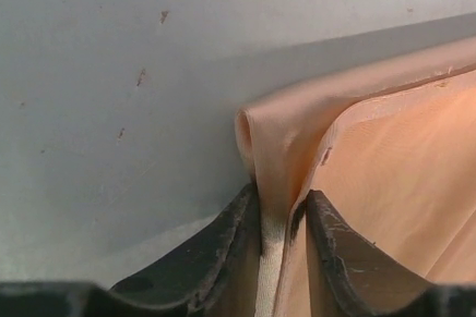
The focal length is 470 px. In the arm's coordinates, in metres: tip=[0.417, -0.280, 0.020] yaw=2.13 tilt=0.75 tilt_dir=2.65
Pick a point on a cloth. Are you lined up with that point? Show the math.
Cloth: pixel (417, 135)
Going straight down, the gripper lands at: (277, 198)
Gap right in the image ≈ 0.072 m
Gap up in the image ≈ -0.002 m
Image right, in the arm's axes = (cos(yaw), sin(yaw)) = (cos(2.13), sin(2.13)) = (-0.531, 0.848)
Image up, in the arm's axes = (-sin(yaw), cos(yaw)) = (-0.848, -0.531)
Move = gap right · image right + gap up · image up = 0.072 · (-0.531, 0.848) + (-0.002) · (-0.848, -0.531) = (-0.037, 0.062) m
Goal = tip + move = (0.417, -0.280) + (-0.037, 0.062) = (0.380, -0.218) m
Distance to move = √((-0.037)² + 0.062²) = 0.072 m
Lined up (within 0.02 m)? 0.072 ≥ 0.02, so no
